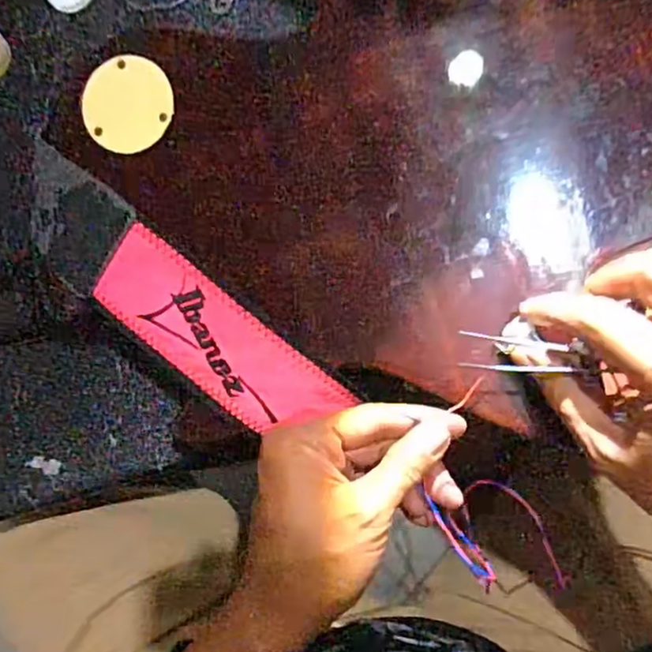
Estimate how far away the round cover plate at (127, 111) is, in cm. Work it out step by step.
Edges: (127, 54), (127, 155)
Physical size ≈ 5.6 cm
Size in pixels = 155 − 54 = 101 px
Focal length ≈ 630 px
Distance from the camera = focal length × physical size ÷ size in pixels = 630 × 5.6 ÷ 101 = 34.9 cm
